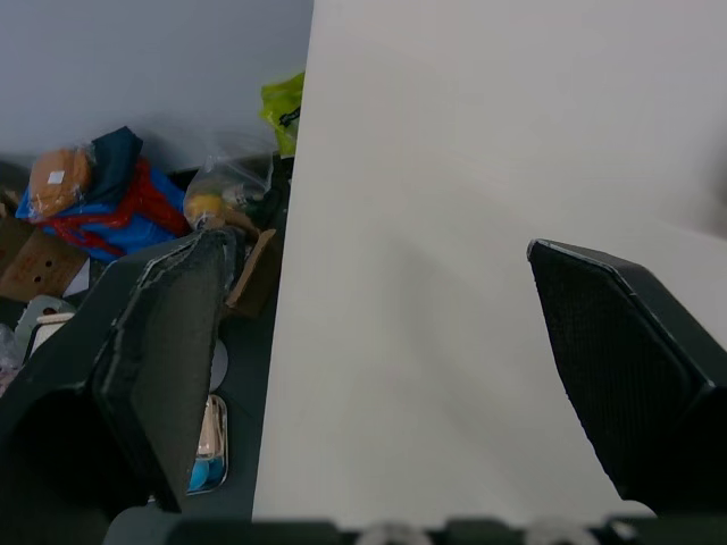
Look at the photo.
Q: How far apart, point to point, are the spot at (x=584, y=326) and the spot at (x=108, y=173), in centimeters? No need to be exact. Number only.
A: 103
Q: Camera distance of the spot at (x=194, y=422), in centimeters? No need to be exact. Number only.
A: 8
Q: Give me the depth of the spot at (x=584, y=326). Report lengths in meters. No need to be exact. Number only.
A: 0.08
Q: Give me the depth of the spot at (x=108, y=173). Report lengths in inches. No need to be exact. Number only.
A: 36
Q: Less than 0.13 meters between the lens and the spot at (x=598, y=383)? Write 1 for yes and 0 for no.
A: 1
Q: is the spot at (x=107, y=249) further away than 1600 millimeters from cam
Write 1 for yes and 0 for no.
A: 0
